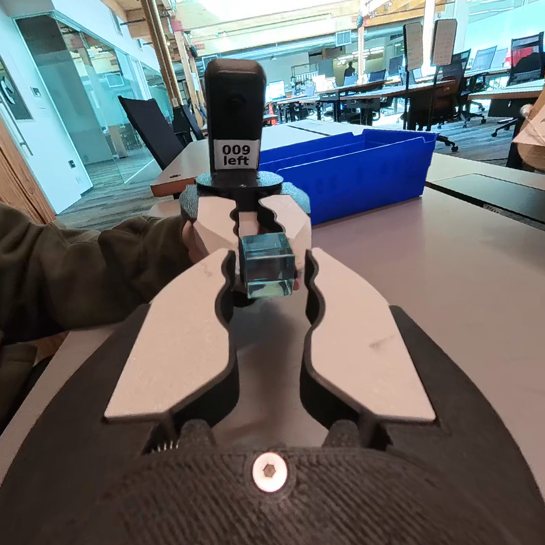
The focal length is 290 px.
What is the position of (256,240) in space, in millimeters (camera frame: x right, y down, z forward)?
(-9, -16, 148)

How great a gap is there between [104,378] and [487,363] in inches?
9.88

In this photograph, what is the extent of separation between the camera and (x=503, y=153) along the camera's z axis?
3.088m

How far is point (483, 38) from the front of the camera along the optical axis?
4.903m

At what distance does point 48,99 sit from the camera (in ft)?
14.120

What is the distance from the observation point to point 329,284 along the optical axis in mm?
103

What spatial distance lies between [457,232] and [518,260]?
8.7 cm

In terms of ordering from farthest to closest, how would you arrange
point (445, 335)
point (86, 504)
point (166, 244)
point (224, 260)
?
point (166, 244) → point (445, 335) → point (224, 260) → point (86, 504)

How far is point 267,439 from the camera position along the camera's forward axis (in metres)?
0.193

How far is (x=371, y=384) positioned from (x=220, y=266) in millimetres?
67

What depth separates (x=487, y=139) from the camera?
371.0 centimetres

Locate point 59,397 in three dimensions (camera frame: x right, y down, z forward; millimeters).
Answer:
(-48, 28, 65)

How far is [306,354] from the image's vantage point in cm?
7.7

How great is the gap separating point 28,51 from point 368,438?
20.488 feet

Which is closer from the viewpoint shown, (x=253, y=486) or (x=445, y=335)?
(x=253, y=486)

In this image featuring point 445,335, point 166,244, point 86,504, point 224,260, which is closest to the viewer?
point 86,504

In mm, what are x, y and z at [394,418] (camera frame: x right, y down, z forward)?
(26, 31, 63)

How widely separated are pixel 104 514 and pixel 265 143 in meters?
1.208

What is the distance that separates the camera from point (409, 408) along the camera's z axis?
0.064 m

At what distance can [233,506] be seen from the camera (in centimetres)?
4.6

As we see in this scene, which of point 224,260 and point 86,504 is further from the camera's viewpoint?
point 224,260
